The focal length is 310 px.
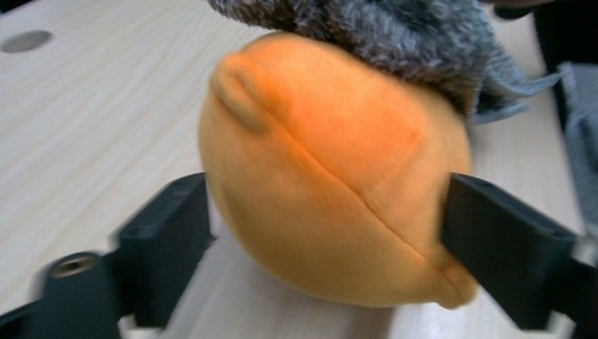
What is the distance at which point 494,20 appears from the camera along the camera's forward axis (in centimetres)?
34.1

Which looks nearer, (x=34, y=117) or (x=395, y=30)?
(x=395, y=30)

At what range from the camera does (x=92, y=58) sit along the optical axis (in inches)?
12.07

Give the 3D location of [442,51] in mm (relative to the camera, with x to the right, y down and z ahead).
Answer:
(50, -41, 106)

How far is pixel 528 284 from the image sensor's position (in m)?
0.06

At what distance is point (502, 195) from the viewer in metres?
0.08

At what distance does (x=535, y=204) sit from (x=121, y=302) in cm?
22.2

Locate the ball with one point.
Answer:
(332,184)

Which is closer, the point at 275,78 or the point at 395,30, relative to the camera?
the point at 275,78

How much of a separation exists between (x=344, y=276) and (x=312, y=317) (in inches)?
2.41

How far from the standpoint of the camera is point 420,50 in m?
0.11

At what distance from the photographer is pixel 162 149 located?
22.5cm

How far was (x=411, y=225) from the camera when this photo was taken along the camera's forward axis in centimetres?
8.7

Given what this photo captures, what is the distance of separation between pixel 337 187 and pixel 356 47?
0.05 metres

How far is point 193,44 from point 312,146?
0.28 m

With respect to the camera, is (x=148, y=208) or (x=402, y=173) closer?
(x=148, y=208)

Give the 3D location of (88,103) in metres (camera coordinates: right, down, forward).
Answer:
(-0.181, -0.056, 0.260)

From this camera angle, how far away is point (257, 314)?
0.498ft
